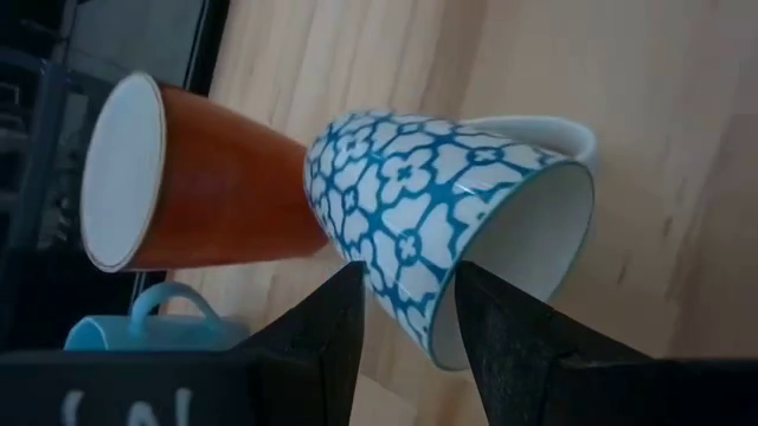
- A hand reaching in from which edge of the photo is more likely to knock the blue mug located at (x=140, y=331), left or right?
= left
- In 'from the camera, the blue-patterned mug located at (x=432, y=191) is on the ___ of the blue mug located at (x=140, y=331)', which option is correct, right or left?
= right
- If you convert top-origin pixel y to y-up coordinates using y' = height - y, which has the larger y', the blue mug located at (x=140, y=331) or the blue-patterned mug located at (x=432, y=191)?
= the blue-patterned mug
